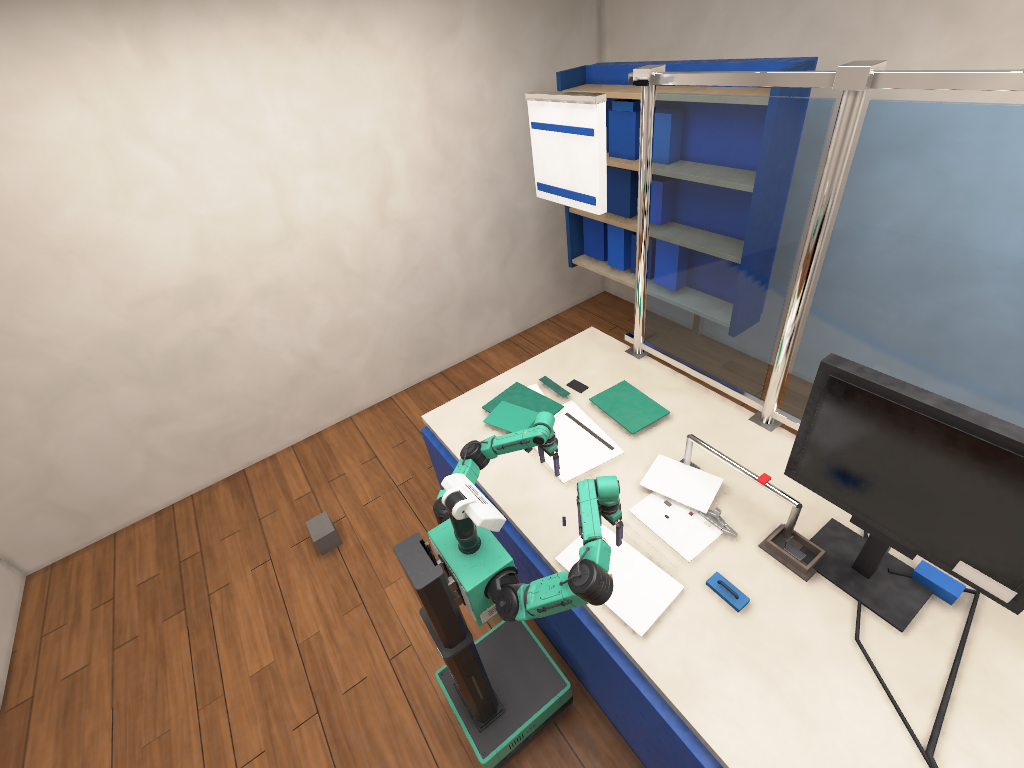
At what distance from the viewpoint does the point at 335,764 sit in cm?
201.9

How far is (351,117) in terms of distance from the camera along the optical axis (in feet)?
9.521

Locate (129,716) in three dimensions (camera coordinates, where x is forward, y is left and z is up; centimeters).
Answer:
(228.1, 183.3, -159.3)

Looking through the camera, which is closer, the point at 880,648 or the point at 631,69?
the point at 880,648

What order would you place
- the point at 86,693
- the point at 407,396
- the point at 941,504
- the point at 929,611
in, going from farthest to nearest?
1. the point at 407,396
2. the point at 86,693
3. the point at 929,611
4. the point at 941,504

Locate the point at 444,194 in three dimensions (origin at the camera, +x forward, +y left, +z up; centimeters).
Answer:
(346.1, 49.1, 137.8)

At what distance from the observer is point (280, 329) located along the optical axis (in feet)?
10.599

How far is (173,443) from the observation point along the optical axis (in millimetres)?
3169

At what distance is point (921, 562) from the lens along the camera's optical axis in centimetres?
157.4

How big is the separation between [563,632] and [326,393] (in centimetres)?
253.5

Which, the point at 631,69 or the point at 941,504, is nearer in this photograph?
the point at 941,504

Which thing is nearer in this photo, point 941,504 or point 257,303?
point 941,504

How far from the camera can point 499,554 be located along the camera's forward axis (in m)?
1.381

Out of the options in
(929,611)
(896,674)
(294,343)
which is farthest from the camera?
(294,343)

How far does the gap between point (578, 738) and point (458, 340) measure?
293.5 cm

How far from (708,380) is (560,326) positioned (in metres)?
2.220

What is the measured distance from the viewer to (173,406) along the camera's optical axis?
3.066 m

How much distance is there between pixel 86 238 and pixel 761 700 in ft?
11.613

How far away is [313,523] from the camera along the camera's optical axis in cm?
286.9

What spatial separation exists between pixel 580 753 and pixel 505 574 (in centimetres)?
116.6

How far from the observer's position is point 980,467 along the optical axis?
3.807 feet

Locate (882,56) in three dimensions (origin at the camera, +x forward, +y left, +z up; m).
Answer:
(2.336, -1.819, 1.608)

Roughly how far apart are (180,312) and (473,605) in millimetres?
2625
